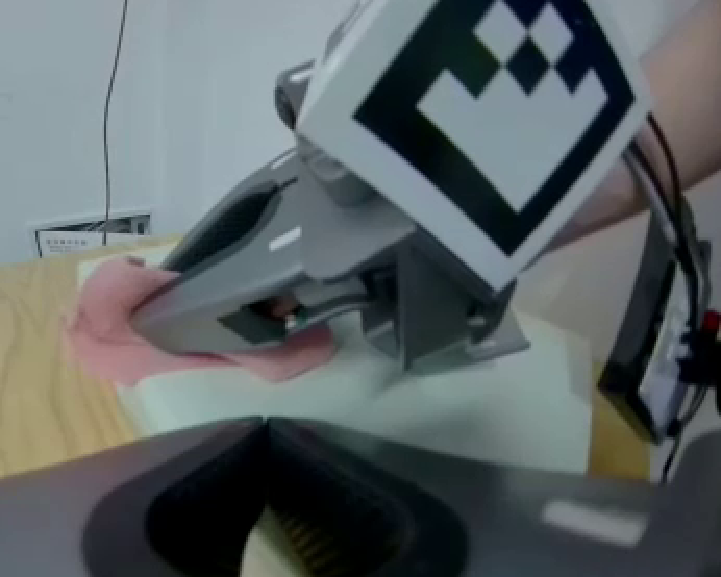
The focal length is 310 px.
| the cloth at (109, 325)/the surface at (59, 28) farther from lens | The surface at (59, 28) |
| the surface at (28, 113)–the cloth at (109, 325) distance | 656mm |
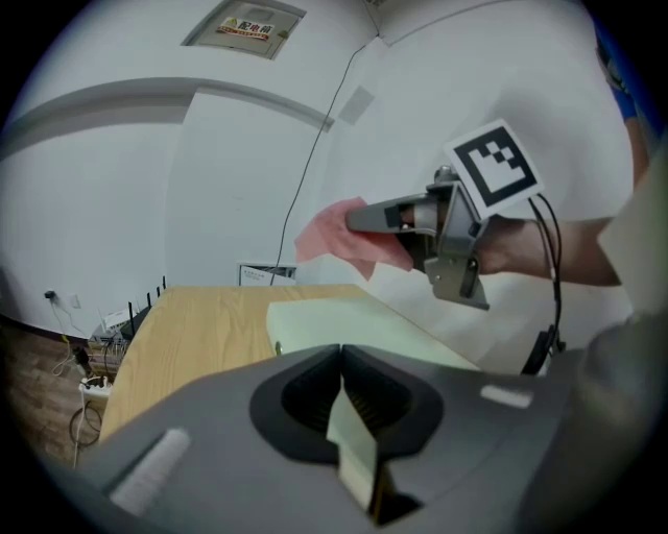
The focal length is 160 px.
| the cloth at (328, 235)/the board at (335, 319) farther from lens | The board |
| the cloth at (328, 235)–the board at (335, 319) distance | 138mm |
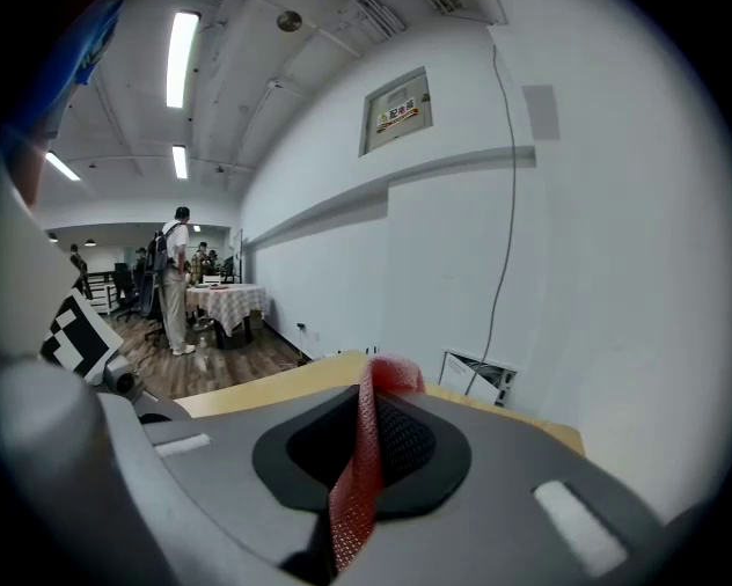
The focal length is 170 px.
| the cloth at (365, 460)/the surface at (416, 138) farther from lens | The surface at (416, 138) |
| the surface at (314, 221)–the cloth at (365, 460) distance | 1626mm |
